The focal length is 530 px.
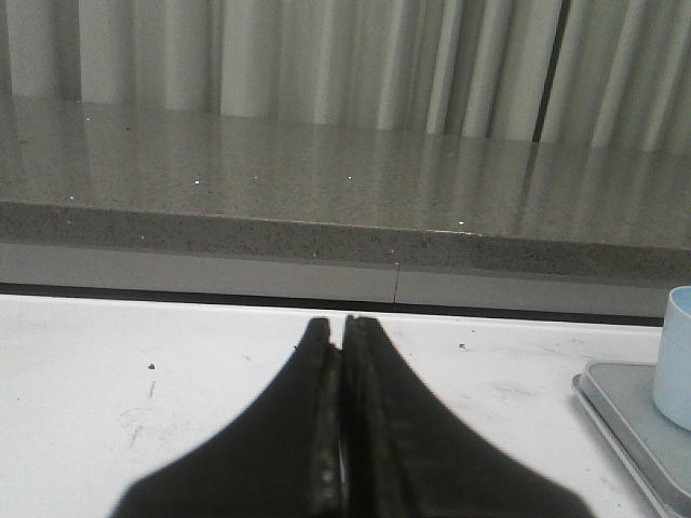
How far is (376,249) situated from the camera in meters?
0.536

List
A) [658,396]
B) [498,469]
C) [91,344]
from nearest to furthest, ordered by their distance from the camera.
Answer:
[498,469] < [658,396] < [91,344]

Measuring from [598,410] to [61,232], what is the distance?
49.2cm

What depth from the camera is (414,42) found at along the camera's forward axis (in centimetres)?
94.6

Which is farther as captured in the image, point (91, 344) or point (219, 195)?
point (219, 195)

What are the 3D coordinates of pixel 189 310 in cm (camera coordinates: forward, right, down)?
(52.8, -15.6, 7.5)

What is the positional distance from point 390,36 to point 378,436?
3.035 ft

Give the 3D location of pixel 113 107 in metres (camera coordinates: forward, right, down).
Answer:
(0.971, -0.423, -0.232)

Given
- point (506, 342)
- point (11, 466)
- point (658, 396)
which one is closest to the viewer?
point (11, 466)

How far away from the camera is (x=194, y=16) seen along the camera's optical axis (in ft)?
3.058

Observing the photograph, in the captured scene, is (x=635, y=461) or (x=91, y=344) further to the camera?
(x=91, y=344)

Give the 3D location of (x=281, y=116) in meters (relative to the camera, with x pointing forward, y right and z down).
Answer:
(1.003, -0.123, -0.225)

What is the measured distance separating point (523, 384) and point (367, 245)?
0.191 metres

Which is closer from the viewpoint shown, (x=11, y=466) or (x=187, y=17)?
(x=11, y=466)

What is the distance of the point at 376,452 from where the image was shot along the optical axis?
2.81 inches

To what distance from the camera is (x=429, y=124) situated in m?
1.003

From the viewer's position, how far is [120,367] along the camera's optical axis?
1.418 ft

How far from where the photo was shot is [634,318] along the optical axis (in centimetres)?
59.7

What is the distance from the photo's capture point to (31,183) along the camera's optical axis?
0.544 metres

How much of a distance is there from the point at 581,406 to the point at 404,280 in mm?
200

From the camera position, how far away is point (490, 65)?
0.982 meters

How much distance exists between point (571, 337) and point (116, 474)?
43.7 centimetres

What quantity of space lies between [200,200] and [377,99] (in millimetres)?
515
